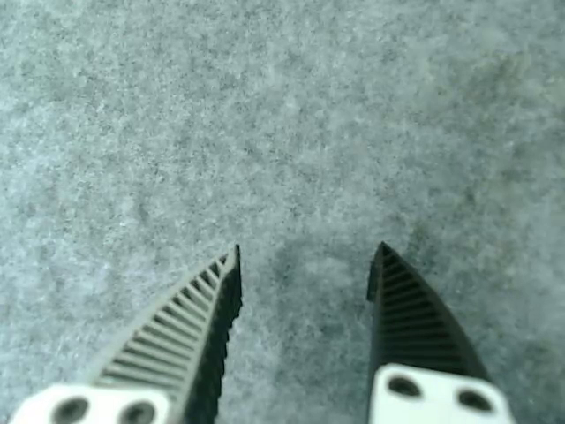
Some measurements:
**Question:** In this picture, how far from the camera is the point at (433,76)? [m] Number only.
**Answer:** 0.142

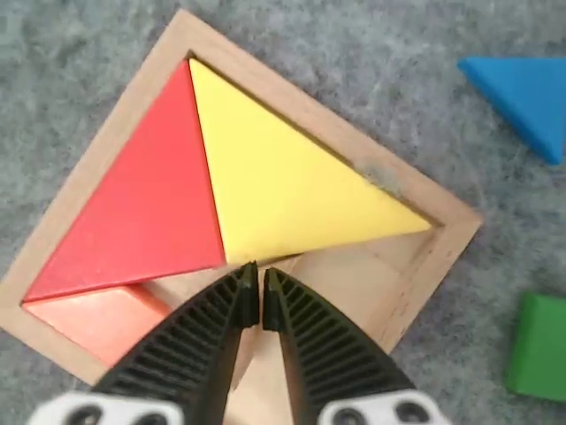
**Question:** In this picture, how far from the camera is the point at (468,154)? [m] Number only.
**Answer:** 0.141

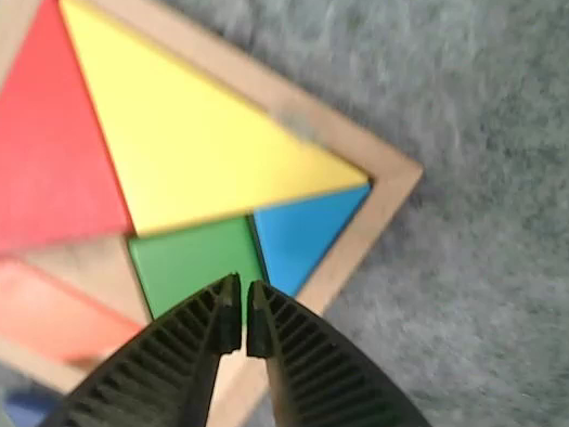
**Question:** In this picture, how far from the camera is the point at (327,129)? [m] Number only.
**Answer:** 0.142

